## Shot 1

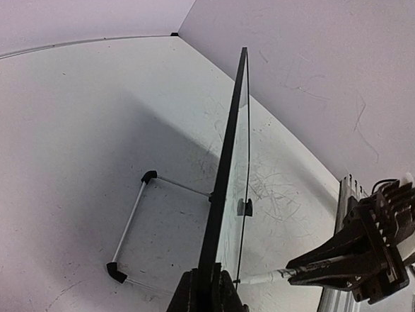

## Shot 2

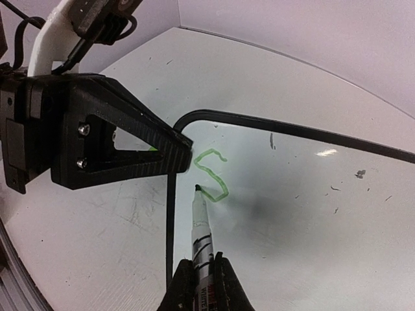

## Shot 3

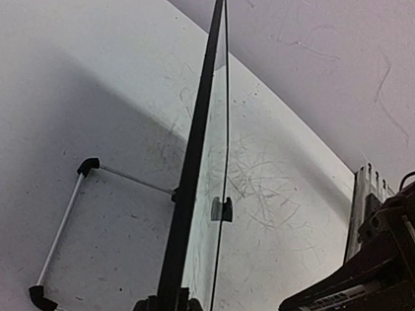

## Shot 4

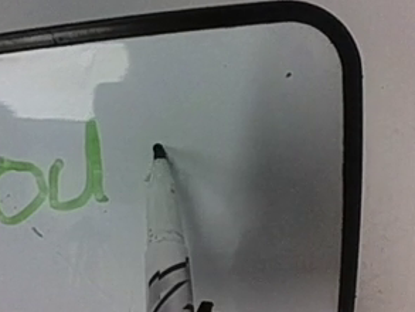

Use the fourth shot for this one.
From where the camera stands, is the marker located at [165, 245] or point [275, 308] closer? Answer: That's the marker located at [165, 245].
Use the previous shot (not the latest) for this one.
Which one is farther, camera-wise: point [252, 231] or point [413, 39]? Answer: I think point [413, 39].
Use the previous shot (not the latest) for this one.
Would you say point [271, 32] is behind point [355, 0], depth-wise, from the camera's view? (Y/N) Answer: Y
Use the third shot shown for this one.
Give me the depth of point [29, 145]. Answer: Maybe 296 mm.
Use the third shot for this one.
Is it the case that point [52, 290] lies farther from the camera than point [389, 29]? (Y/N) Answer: N
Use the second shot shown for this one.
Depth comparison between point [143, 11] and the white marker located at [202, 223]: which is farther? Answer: point [143, 11]
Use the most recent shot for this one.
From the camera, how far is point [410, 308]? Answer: 266 mm from the camera.
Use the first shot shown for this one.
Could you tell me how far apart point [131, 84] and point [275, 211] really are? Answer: Around 371 mm, point to point.
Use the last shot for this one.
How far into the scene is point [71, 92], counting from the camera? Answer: Roughly 130 mm from the viewpoint.
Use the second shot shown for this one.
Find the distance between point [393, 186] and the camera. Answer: 109 mm.
